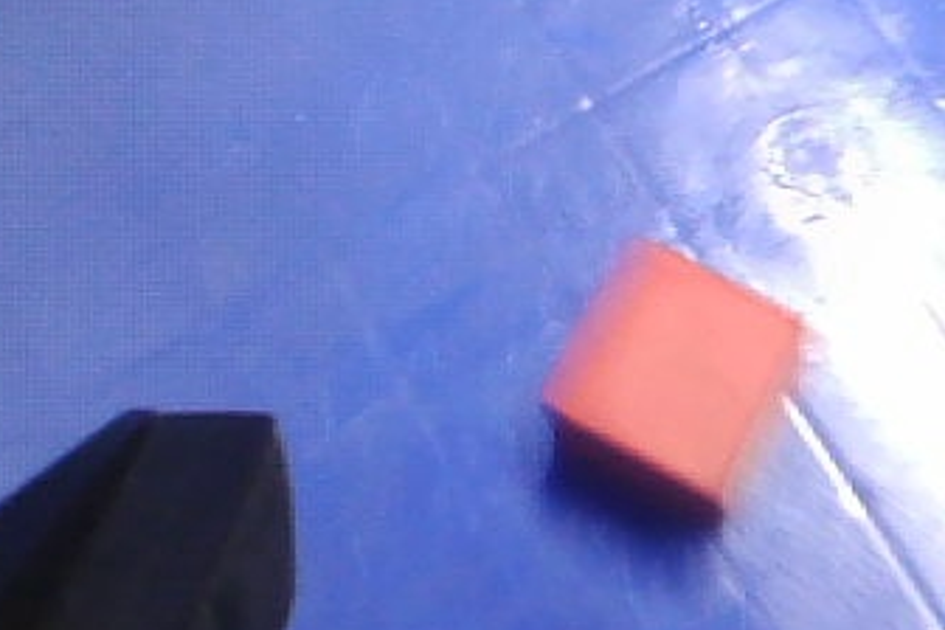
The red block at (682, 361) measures 3.5 centimetres across.
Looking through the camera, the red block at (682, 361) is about 23.2 centimetres away.
